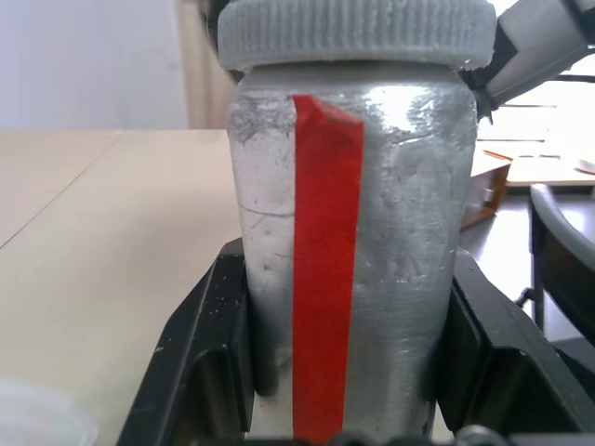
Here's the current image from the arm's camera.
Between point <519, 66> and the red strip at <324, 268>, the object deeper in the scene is point <519, 66>.
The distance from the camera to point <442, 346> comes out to 68 millimeters.
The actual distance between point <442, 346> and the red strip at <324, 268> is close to 30 millimeters.
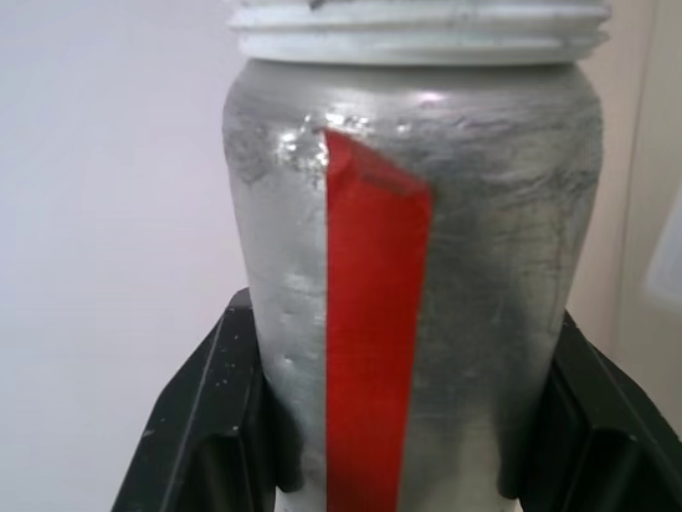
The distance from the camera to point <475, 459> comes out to 66 millimeters.
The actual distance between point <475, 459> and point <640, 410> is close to 22 millimeters.
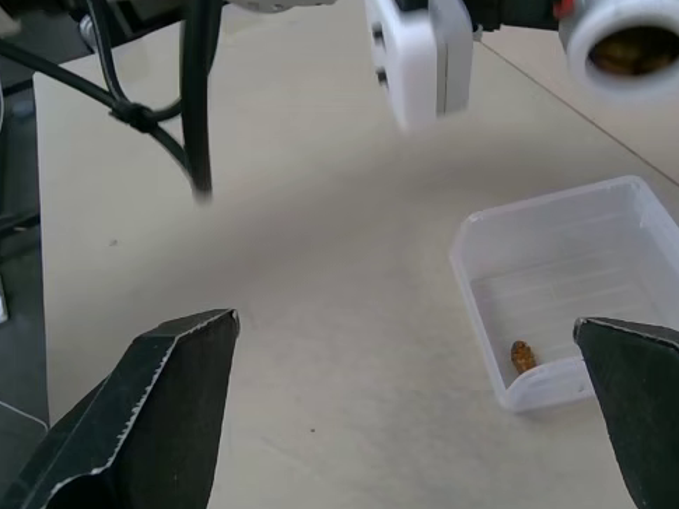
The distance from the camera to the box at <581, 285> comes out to 278 millimeters.
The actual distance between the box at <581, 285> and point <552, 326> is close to 30 millimeters.
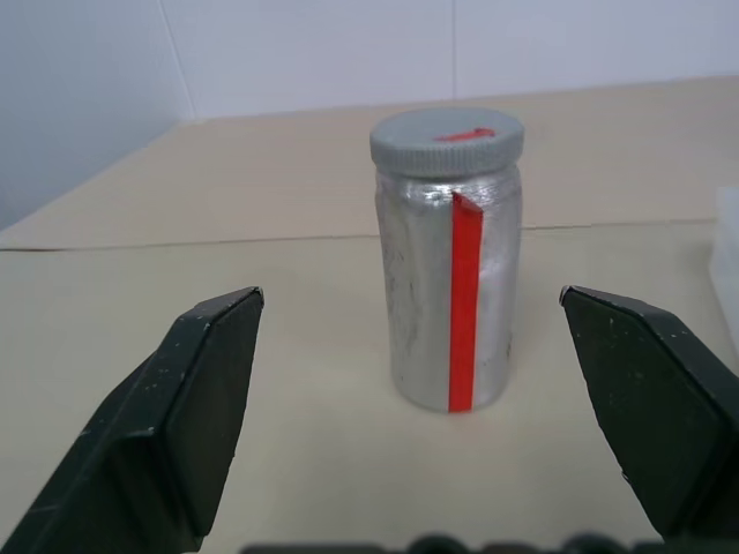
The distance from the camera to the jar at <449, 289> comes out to 154 millimeters.
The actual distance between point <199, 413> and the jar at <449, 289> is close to 103 millimeters.
